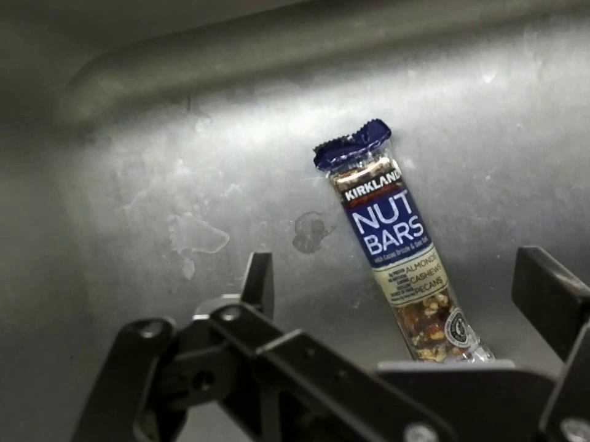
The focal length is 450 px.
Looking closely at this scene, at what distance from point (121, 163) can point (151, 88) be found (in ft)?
0.15

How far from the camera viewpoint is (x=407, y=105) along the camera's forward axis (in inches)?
9.37

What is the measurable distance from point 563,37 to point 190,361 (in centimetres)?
23.8

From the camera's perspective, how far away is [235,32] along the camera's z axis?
0.23m

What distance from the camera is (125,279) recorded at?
0.26 m

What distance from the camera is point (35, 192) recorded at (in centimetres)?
22.4

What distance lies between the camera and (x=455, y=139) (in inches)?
9.36

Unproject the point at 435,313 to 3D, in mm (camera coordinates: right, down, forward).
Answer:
(74, 49, 234)

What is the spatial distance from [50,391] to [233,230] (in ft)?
0.38

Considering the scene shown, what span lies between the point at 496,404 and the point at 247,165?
0.628 ft

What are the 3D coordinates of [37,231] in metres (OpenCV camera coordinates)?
(-0.125, 0.005, 0.221)

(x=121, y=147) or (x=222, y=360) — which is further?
(x=121, y=147)

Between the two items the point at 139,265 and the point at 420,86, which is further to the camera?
the point at 139,265

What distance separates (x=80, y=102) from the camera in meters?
0.24

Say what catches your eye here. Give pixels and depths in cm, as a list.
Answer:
- candy bar (394, 233): 22.9 cm

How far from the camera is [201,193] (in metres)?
0.26

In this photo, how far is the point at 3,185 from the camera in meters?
0.20

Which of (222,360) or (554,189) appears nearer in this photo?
(222,360)
